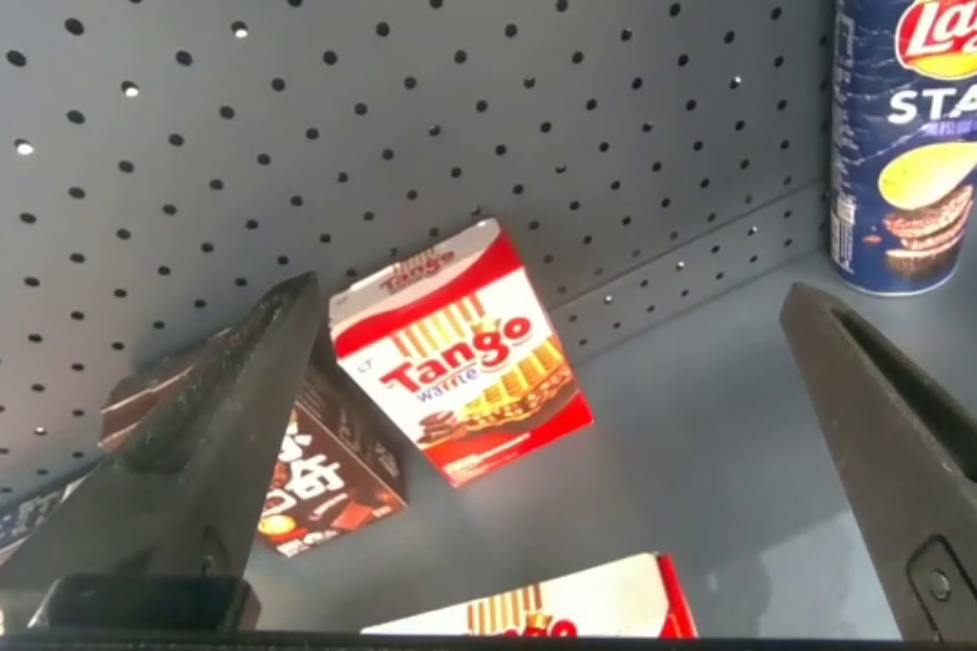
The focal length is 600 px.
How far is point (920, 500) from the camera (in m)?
0.079
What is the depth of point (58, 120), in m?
0.238
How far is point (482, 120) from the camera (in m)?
0.285
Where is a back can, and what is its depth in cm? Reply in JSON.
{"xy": [925, 51], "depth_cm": 24.9}
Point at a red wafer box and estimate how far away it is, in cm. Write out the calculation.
Location: (451, 353)
Edge pixels: (372, 401), (547, 316)
Apparent size = sqrt((547 - 372)**2 + (401 - 316)**2) = 195 px
Real size ~ 9.8 cm
Depth = focal length * real size / apparent size = 600 * 9.8 / 195 = 30.2 cm
